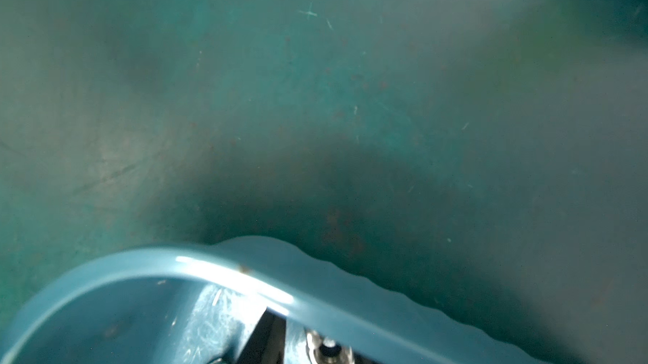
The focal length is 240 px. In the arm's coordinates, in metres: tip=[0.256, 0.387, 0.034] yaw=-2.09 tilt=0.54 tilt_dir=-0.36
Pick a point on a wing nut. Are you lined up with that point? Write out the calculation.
Wing nut: at (326, 354)
Spot straight below the gripper: (316, 297)
Offset right in the picture ≈ 0.005 m
Offset up in the picture ≈ -0.019 m
Picture right, in the arm's axes = (cos(yaw), sin(yaw)) = (cos(-2.09), sin(-2.09)) = (-0.496, -0.868)
Picture up, in the arm's axes = (-sin(yaw), cos(yaw)) = (0.868, -0.496)
Move = offset right × picture right + offset up × picture up = 0.005 × (-0.496, -0.868) + (-0.019) × (0.868, -0.496) = (-0.019, 0.005) m
New position = tip + move = (0.256, 0.387) + (-0.019, 0.005) = (0.237, 0.392) m
Distance to move = √((-0.019)² + 0.005²) = 0.01965 m
Lined up (within 0.02 m)? 0.01965 < 0.02, so yes
